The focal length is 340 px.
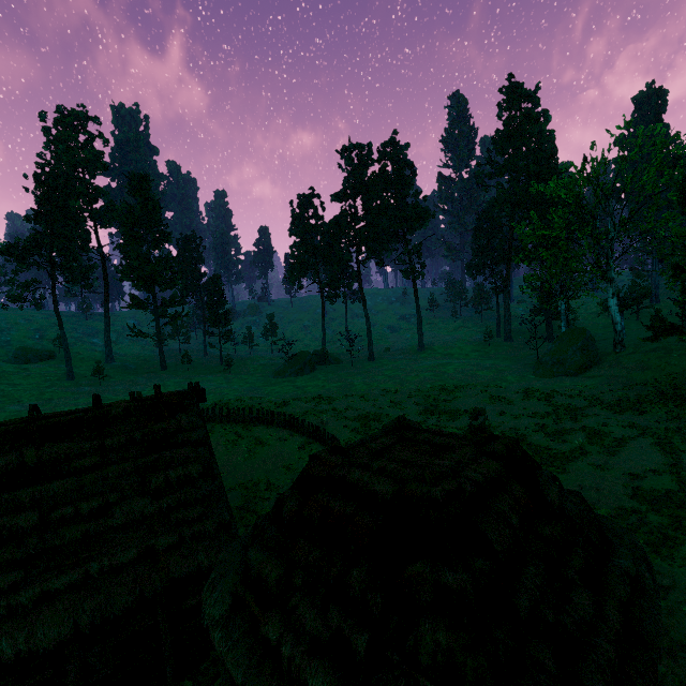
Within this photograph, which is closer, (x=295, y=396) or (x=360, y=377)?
(x=295, y=396)

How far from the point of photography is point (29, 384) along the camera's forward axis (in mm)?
46719

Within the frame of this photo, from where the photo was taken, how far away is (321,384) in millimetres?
44344

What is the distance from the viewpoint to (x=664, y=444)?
19266mm

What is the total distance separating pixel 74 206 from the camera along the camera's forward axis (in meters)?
50.8

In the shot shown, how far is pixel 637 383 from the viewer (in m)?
29.8

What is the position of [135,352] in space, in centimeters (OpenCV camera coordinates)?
(-4346, 191, 7188)

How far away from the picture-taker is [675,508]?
13602 mm

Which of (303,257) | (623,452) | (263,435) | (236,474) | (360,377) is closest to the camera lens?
(623,452)

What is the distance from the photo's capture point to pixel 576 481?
1650 centimetres

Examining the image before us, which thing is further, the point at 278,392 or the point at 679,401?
the point at 278,392

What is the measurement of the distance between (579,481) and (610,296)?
2968cm

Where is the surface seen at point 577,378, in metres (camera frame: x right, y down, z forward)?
(23.77, 3.64, 34.81)

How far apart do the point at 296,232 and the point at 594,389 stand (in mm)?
47949

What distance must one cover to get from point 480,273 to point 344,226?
30.5 meters

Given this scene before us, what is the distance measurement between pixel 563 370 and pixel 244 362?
50.5 metres

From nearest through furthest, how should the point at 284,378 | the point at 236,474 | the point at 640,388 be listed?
the point at 236,474, the point at 640,388, the point at 284,378

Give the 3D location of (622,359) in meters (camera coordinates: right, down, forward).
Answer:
(28.49, 1.70, 35.00)

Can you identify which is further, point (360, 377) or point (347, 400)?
point (360, 377)

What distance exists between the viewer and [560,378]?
3616 centimetres

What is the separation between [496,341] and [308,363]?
34796 mm

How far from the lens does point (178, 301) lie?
58625mm

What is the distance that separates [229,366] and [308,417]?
34524 mm
